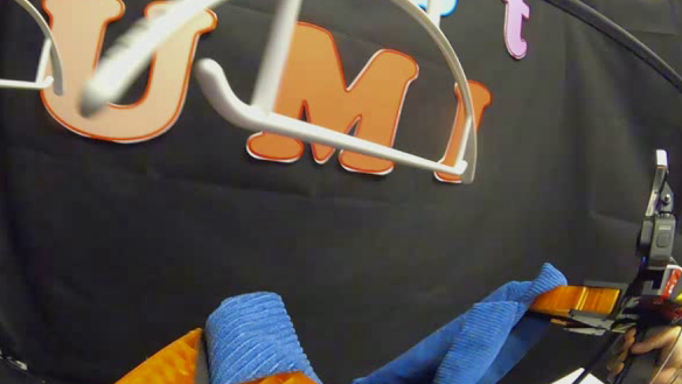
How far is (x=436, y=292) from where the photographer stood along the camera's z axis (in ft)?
3.165

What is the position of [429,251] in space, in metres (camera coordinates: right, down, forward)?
(0.225, 0.167, 0.907)

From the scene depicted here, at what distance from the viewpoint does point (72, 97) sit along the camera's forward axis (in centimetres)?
49.1

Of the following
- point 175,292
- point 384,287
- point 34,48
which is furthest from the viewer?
point 384,287

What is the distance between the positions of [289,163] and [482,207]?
51.7 cm

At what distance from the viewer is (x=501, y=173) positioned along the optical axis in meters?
0.898

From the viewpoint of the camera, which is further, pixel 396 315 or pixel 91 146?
pixel 396 315

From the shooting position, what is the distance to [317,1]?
631mm

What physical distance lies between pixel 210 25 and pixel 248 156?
285 millimetres

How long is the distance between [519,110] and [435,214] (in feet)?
1.234

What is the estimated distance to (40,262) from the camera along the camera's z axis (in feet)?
1.902

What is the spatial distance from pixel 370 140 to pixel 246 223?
315 millimetres

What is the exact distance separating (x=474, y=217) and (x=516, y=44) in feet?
1.650

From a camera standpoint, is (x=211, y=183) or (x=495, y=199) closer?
(x=211, y=183)

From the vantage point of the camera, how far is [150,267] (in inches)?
27.12

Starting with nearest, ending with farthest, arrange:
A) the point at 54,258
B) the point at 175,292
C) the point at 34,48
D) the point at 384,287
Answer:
the point at 34,48
the point at 54,258
the point at 175,292
the point at 384,287

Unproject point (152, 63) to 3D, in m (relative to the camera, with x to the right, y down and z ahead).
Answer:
(-0.308, -0.246, 0.532)

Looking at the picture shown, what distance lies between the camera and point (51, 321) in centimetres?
63.6

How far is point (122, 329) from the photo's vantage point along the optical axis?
28.53 inches

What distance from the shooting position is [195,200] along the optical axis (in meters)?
0.670

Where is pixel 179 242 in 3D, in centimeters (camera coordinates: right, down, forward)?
(-31.6, 12.1, 69.1)

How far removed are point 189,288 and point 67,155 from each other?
415 mm

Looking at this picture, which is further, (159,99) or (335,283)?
(335,283)
